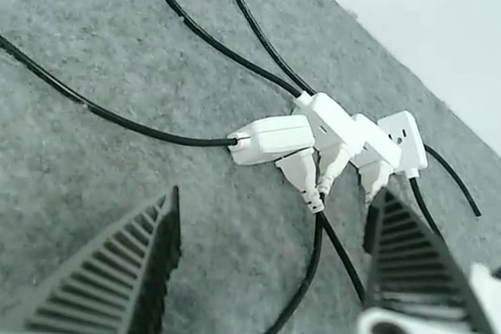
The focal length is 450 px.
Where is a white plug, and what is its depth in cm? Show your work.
Location: (398, 126)
Edge pixels: (393, 114), (417, 176)
Span in the image = √((417 - 393)² + (176 - 114)²) = 66 px
True span ≈ 5.5 cm
Depth = focal length × true span / span in the image = 450 × 5.5 / 66 = 37.5 cm
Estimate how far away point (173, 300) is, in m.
0.200
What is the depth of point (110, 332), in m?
0.074
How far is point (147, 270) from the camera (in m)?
0.088
